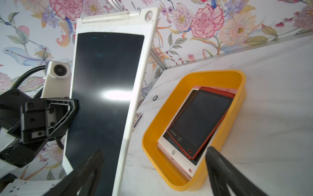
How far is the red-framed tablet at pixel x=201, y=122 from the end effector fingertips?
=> 291 millimeters
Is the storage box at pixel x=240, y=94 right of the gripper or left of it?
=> Right
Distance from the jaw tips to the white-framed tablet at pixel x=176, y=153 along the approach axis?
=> 173 millimeters
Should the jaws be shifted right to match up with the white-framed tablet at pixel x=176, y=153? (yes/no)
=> Yes
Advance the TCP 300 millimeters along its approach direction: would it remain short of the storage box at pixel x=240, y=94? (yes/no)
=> No
